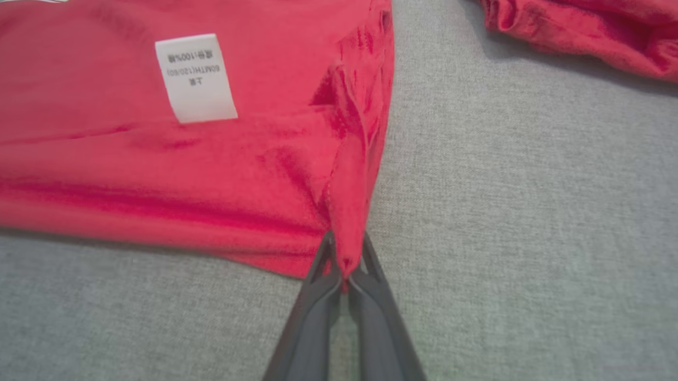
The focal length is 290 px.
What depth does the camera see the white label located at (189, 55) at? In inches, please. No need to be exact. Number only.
4
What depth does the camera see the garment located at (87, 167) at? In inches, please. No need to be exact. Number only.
5
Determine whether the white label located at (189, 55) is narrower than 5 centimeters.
yes
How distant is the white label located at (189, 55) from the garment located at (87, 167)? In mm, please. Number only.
64
